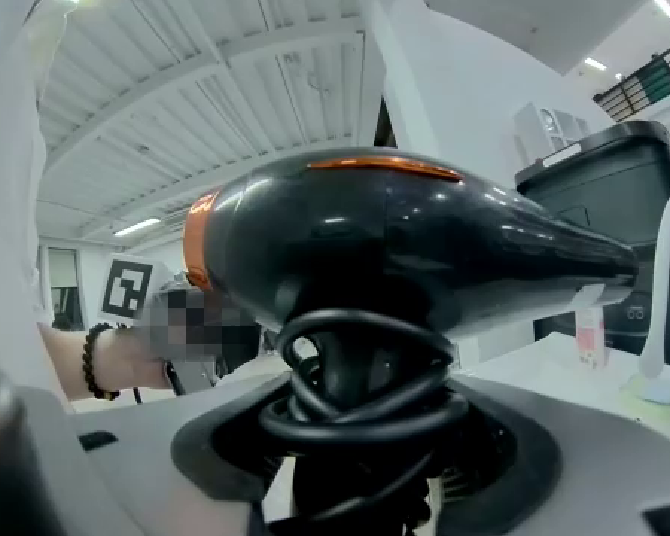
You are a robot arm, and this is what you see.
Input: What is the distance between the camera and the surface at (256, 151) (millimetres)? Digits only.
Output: 2969
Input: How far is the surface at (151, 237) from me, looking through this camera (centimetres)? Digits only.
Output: 466.1
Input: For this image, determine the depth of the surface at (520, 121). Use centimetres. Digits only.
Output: 139.3
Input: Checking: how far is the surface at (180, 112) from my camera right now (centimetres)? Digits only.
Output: 182.7
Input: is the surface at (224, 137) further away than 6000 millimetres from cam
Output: No.
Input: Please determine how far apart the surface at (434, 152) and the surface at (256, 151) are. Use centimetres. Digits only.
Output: 300.1
